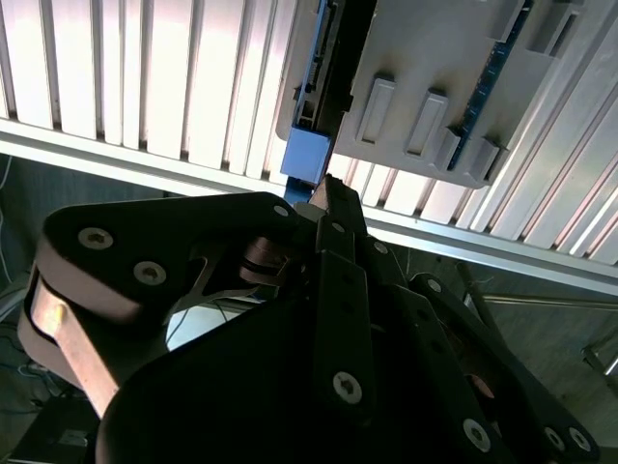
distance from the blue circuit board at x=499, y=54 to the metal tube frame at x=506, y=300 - 1153 millimeters
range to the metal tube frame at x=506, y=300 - 1256 millimeters
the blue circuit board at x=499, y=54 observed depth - 290 millimeters
